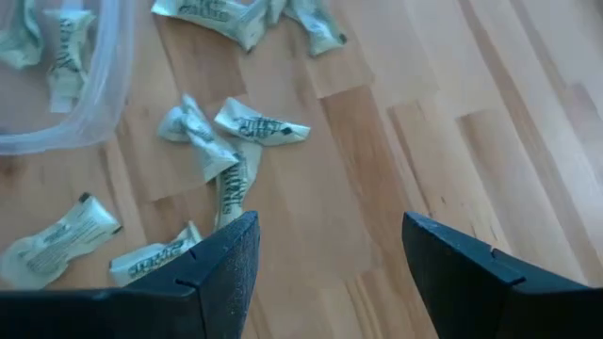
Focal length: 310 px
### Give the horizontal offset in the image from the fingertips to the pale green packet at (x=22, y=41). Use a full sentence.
Centering the tool tip on the pale green packet at (x=22, y=41) calls for a sideways translation of 7 inches to the left.

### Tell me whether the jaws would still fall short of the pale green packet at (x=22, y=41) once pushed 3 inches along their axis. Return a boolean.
True

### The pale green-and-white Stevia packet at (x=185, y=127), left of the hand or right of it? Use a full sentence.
From the hand's current position, the pale green-and-white Stevia packet at (x=185, y=127) is to the left.

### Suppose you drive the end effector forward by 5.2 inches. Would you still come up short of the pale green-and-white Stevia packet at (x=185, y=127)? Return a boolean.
False

